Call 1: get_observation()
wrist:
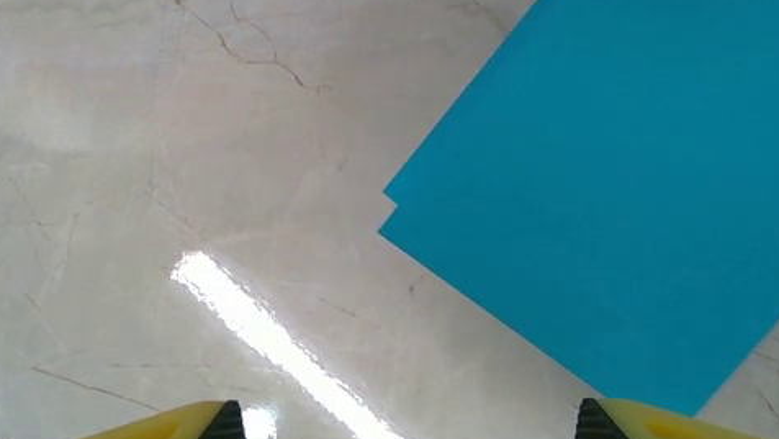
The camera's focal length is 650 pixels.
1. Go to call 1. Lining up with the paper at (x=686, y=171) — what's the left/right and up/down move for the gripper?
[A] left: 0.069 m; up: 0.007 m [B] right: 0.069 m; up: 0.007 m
B
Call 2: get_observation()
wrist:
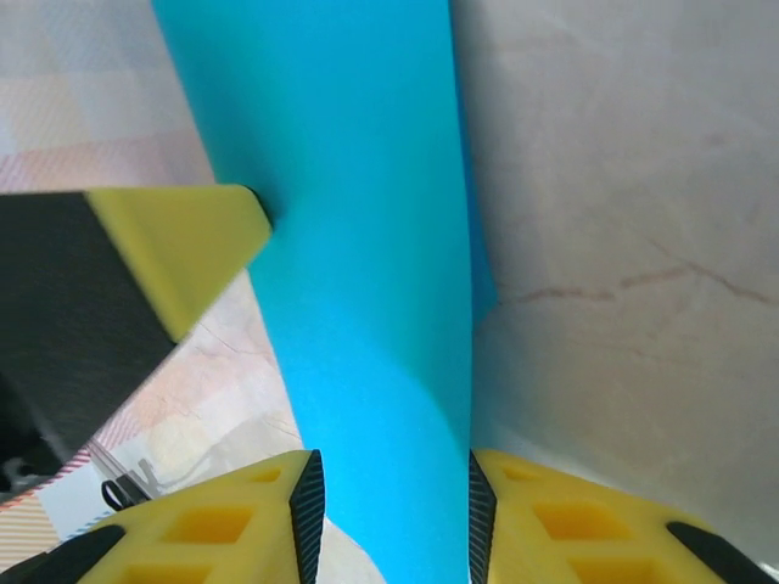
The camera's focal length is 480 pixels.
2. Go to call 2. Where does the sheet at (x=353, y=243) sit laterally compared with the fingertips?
left: 0.009 m
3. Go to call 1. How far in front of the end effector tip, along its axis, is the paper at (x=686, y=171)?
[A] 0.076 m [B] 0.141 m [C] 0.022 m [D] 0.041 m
A
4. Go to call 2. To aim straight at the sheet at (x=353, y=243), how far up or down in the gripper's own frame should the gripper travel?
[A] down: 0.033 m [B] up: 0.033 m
B
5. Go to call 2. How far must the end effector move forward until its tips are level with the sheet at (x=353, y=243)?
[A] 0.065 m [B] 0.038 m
B
